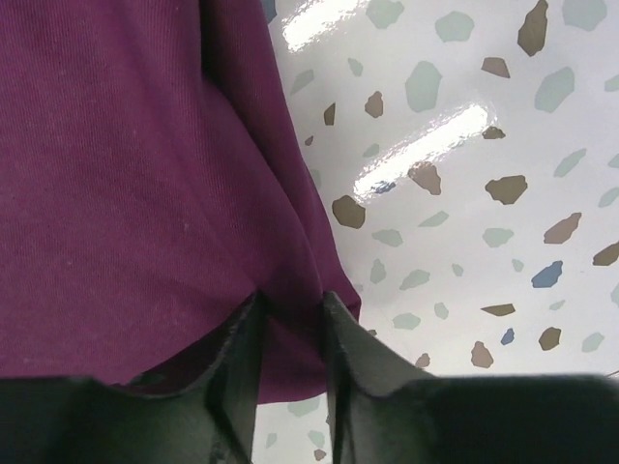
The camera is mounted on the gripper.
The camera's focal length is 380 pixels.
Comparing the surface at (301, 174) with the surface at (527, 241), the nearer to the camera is the surface at (301, 174).
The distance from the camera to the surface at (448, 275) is 8 inches.
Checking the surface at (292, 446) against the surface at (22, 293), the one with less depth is the surface at (22, 293).
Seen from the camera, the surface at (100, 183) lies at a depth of 6 inches.
